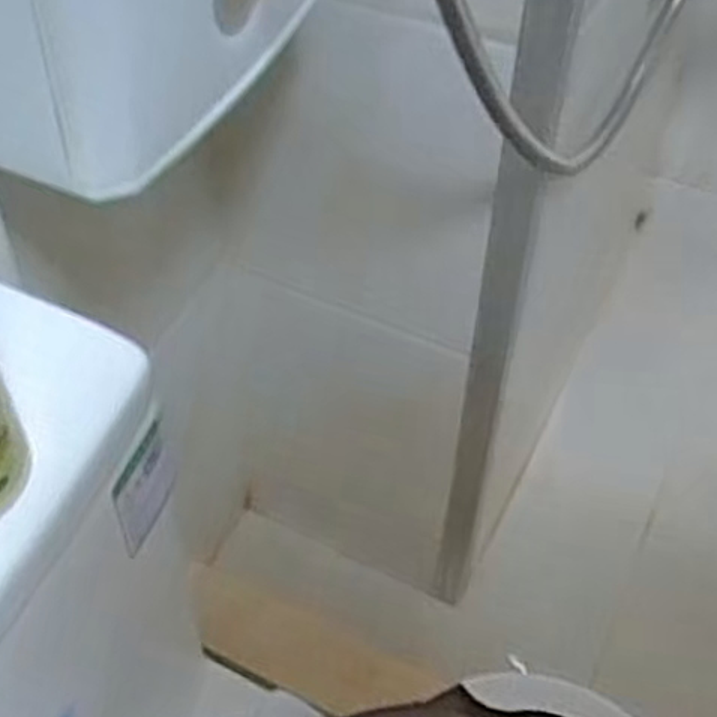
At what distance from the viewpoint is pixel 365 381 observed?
3.347ft

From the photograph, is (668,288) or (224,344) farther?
(668,288)

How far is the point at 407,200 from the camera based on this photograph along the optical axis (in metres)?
0.825

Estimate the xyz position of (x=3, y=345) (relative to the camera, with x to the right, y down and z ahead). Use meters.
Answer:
(-0.174, -0.006, 0.502)

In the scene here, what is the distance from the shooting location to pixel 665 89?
4.630 feet

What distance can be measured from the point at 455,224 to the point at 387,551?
0.527m

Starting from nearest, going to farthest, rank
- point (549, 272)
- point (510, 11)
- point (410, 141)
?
1. point (410, 141)
2. point (510, 11)
3. point (549, 272)

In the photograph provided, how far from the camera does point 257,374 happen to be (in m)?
1.045

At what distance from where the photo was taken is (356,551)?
48.78 inches

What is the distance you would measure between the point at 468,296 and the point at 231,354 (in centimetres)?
26.2

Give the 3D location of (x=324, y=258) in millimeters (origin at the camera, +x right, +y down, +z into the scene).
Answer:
(-30, -87, 904)

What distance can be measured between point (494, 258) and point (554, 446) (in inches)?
13.41

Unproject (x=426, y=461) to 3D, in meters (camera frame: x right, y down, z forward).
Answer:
(0.069, 0.104, 1.094)

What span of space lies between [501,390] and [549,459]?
14.2cm

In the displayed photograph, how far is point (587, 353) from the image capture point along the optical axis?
5.662 feet

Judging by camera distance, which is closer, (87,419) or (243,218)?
(87,419)

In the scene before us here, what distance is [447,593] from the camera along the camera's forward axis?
4.138 ft

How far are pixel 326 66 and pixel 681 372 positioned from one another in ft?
3.749

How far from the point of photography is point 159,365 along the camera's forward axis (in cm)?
104.1

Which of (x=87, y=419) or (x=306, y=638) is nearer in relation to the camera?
(x=87, y=419)

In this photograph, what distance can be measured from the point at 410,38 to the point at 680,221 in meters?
0.987

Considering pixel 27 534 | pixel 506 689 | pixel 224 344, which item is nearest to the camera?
pixel 27 534

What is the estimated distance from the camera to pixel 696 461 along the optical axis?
70.26 inches
